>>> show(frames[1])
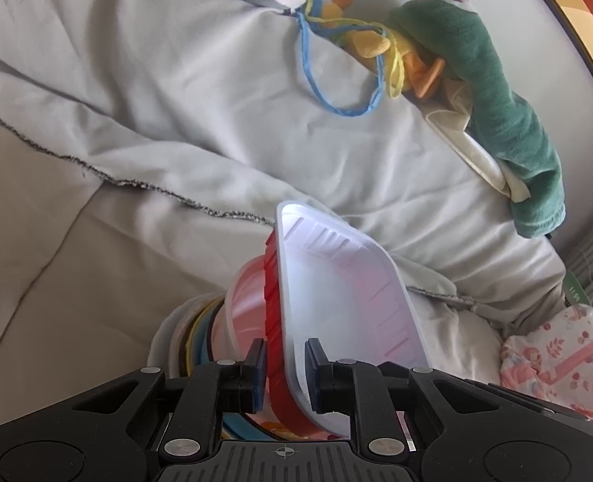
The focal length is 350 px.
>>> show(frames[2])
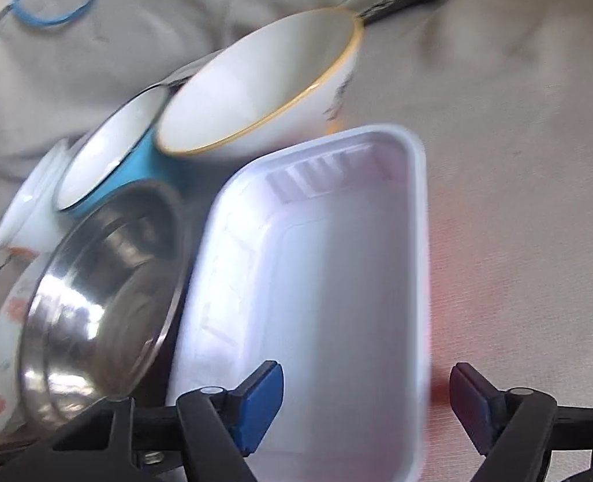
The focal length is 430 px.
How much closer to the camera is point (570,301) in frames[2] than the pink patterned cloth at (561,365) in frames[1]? 0.491m
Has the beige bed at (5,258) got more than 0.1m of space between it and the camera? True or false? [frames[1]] True
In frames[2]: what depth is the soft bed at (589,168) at 0.178m
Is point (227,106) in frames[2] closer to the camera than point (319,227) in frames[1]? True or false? False
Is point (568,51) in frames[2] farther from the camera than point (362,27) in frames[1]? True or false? False
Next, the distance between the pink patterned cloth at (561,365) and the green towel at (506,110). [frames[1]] 0.633m
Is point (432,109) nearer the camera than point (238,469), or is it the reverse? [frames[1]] Point (238,469)
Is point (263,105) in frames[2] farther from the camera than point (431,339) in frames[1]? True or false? False
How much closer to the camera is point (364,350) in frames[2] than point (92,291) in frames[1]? 0.114m
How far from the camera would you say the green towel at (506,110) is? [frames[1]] 0.500m
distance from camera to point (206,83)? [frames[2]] 0.328m
